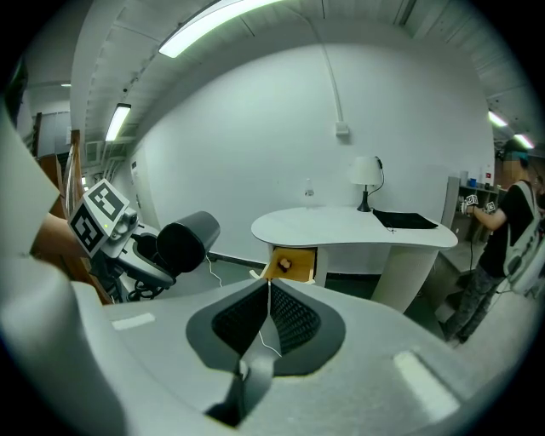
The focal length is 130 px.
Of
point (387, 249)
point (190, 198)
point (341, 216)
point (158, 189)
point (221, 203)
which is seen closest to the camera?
point (341, 216)

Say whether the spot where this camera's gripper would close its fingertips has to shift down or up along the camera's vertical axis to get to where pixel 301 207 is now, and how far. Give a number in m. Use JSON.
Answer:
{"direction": "up", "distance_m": 0.135}

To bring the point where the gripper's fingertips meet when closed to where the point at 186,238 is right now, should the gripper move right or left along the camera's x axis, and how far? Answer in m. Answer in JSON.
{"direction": "left", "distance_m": 0.103}

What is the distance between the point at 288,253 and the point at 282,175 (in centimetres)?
63.4

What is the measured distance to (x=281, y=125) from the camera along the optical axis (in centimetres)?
89.5

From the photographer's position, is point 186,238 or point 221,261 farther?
point 221,261

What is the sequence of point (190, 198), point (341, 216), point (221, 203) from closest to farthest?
point (341, 216)
point (221, 203)
point (190, 198)

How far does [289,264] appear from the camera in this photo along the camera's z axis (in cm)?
68.8

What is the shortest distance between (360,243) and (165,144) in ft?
7.86

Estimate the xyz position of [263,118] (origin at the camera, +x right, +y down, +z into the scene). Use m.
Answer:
(-0.067, -0.820, 0.917)

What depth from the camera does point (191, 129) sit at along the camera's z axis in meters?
1.18

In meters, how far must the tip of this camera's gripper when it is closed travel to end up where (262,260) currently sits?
1.36

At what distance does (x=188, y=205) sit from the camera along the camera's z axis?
1558mm

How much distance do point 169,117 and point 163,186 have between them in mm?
1050

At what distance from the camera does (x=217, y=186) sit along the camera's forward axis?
4.226 feet

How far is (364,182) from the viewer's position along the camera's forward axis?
2.214 feet

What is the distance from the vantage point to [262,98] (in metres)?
0.85

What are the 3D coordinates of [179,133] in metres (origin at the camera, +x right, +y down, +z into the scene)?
(-1.165, -1.063, 1.248)

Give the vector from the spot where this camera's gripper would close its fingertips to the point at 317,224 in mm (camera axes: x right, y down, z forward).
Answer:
(256, -15, 574)

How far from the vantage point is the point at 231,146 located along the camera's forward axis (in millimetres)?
1093

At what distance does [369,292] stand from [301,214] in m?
1.00

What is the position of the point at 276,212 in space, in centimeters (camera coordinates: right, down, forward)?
(3.6, -3.8, 97.9)

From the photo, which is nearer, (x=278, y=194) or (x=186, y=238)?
(x=186, y=238)

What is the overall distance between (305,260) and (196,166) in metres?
1.48

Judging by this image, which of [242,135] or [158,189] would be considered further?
[158,189]

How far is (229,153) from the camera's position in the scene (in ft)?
3.68

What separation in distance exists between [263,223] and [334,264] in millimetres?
846
